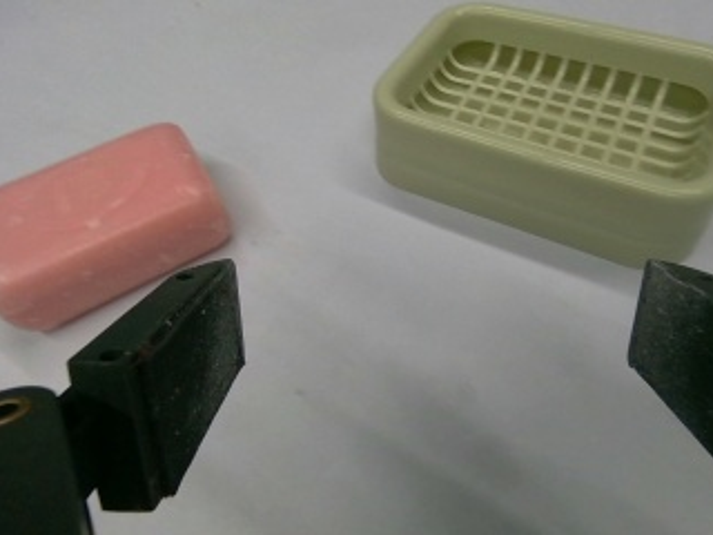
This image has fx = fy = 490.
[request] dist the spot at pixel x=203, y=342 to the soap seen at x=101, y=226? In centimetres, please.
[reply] 10.3 centimeters
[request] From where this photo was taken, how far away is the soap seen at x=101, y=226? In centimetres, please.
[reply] 16.3 centimeters
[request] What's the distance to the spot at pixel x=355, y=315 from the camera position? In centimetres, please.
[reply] 16.1 centimeters
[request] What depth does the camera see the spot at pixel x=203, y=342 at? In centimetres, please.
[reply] 8.1 centimeters
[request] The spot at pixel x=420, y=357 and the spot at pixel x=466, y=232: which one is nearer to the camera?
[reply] The spot at pixel x=420, y=357
